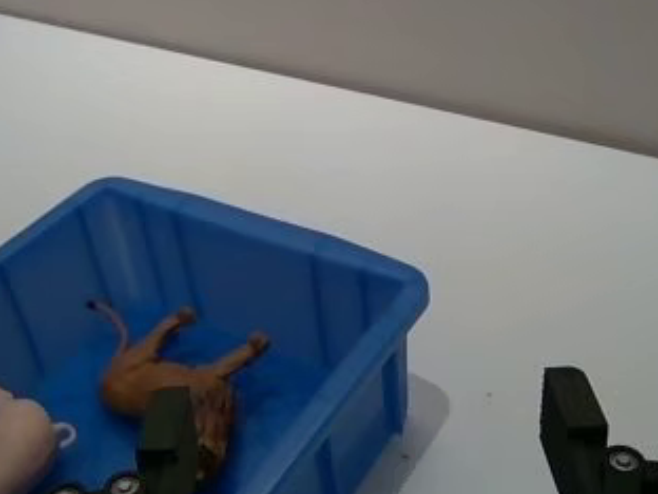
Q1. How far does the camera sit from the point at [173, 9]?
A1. 64.5 cm

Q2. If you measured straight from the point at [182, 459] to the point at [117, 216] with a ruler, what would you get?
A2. 24.7 cm

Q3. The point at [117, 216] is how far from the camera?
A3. 39.2 cm

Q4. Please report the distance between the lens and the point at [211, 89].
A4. 60.7 cm

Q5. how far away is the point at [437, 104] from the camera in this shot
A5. 56.2 cm

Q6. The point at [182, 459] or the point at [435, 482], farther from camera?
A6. The point at [435, 482]

